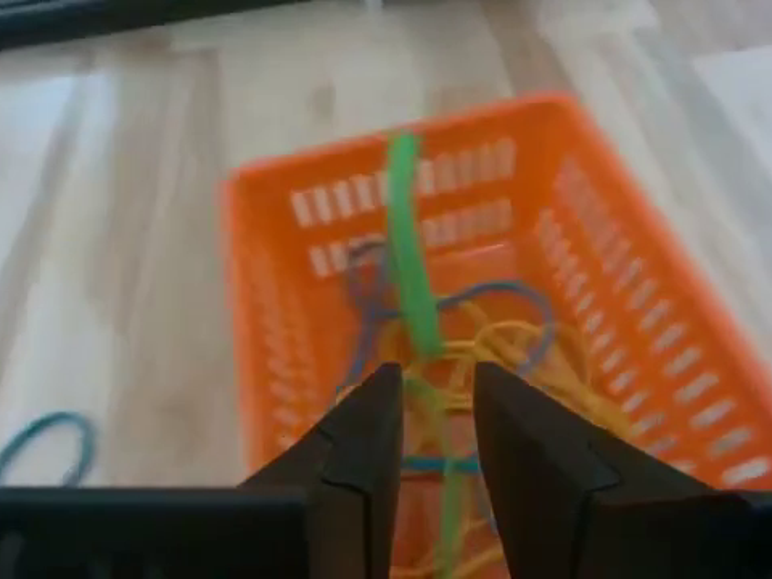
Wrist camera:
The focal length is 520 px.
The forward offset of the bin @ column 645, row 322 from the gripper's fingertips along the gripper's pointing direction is 4 cm.
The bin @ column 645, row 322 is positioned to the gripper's right.
